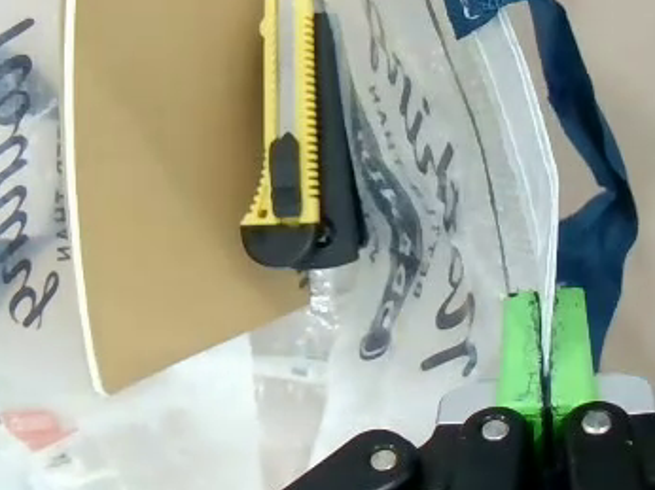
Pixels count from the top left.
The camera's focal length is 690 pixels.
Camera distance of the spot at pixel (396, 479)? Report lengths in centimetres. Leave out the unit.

9.4

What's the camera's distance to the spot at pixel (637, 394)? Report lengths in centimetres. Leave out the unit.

10.6

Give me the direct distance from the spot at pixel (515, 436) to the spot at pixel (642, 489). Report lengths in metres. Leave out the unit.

0.022

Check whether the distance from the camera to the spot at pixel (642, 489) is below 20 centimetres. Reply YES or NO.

YES

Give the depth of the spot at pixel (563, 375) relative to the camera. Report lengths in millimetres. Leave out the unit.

112

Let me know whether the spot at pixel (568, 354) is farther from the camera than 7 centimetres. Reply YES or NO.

YES

